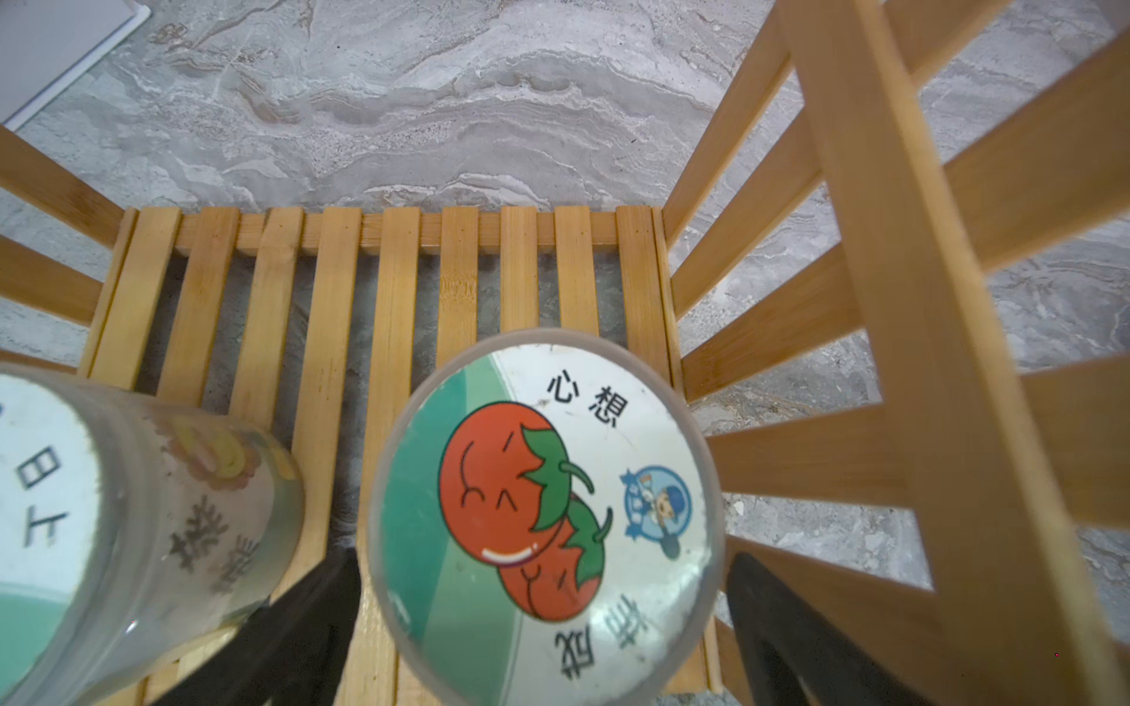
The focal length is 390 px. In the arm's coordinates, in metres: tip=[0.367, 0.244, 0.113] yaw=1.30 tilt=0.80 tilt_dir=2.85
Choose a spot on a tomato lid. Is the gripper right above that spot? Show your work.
Tomato lid: at (547, 518)
Where the gripper would land: (544, 573)
Error right in the image ~ 0.000 m
Error up in the image ~ 0.011 m
Image right, in the arm's axes = (cos(yaw), sin(yaw)) = (cos(1.30), sin(1.30)) = (0.267, 0.964)
Image up, in the arm's axes = (-sin(yaw), cos(yaw)) = (-0.964, 0.267)
Move = error right * image right + error up * image up = 0.000 * (0.267, 0.964) + 0.011 * (-0.964, 0.267) = (-0.011, 0.003) m
New position = tip + move = (0.367, 0.244) + (-0.011, 0.003) = (0.356, 0.247) m
Distance to move = sqrt((-0.011)**2 + 0.003**2) = 0.011 m
Lined up (within 0.02 m)? 0.011 < 0.02, so yes
